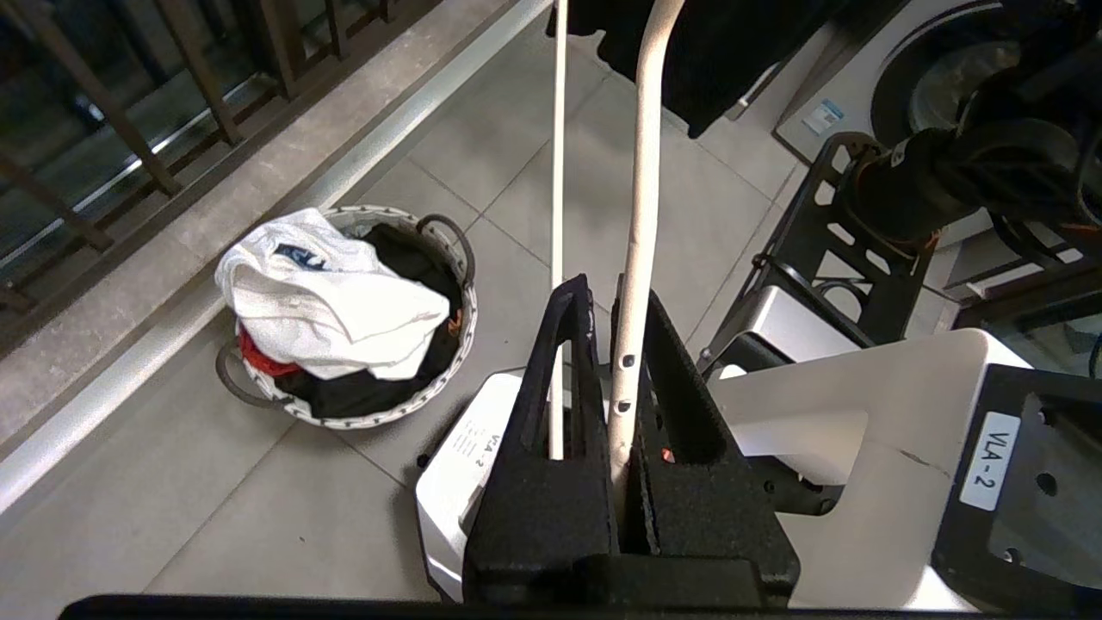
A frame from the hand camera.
(1) Would turning the camera right reduce the error in centring the white garment @ (338, 317)?
(A) no
(B) yes
Solution: A
(2) Splitting the image down the middle and listing items per half, on which half's list, left or right, does the red cloth @ (265, 364) appear?
(A) left
(B) right
Solution: A
